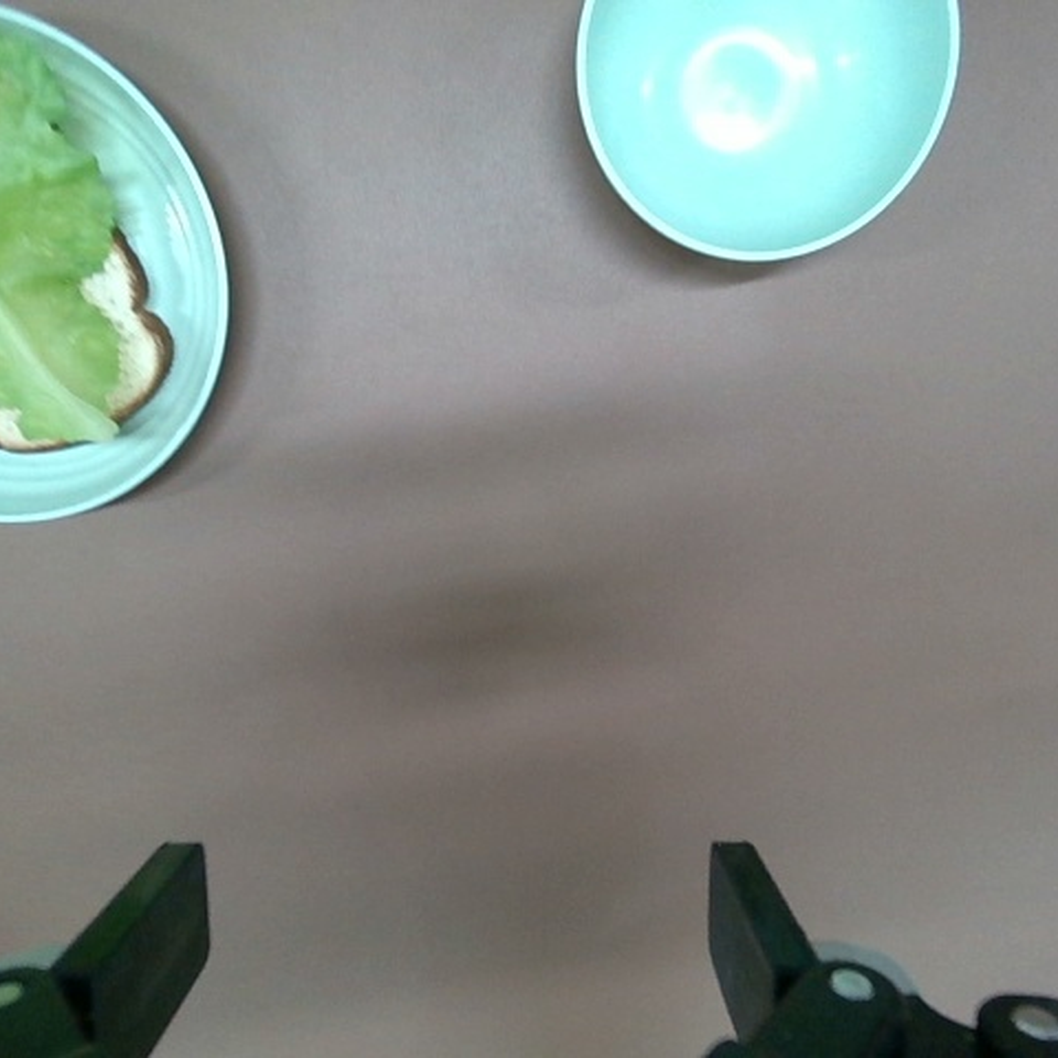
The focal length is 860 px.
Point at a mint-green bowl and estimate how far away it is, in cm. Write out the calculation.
Location: (759, 126)
Endpoints: (587, 130), (937, 130)
Span in pixels = 937 − 587 = 350 px
True span ≈ 12.6 cm
Distance from the camera = focal length × true span ÷ span in pixels = 860 × 12.6 ÷ 350 = 31.0 cm
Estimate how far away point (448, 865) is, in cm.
44.3
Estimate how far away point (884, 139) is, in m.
0.320
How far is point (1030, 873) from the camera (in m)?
0.455
